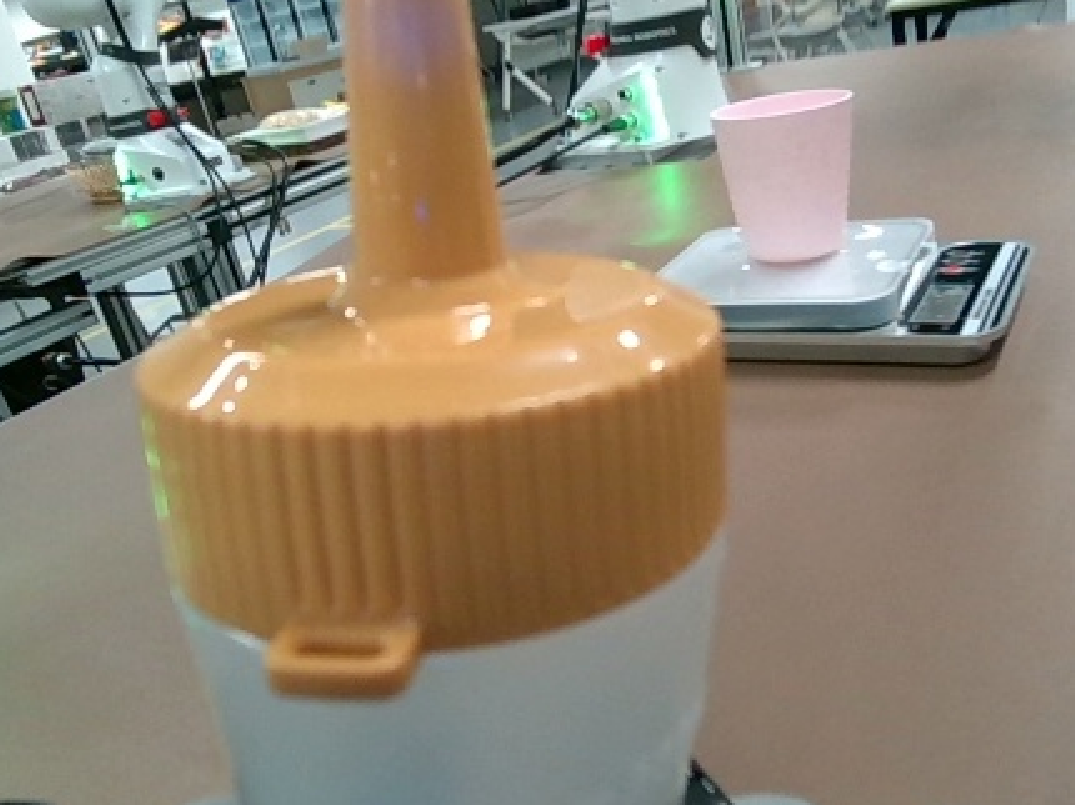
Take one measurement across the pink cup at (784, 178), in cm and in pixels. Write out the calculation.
Actual size ≈ 6.6 cm
Endpoints: (728, 188), (849, 168)
Apparent size = √((849 − 728)² + (188 − 168)²) = 123 px
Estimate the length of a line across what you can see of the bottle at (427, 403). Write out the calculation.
Actual size ≈ 4.9 cm
Endpoints: (143, 403), (723, 403)
Apparent size = 723 − 143 = 580 px
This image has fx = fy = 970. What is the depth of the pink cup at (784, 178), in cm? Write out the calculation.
Depth = focal length × actual size ÷ apparent size = 970 × 6.6 ÷ 123 = 52.0 cm
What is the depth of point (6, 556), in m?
0.48
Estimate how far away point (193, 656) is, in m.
0.37
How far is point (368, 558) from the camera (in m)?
0.07
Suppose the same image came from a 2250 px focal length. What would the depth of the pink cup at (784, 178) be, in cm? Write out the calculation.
Depth = focal length × actual size ÷ apparent size = 2250 × 6.6 ÷ 123 = 120.7 cm
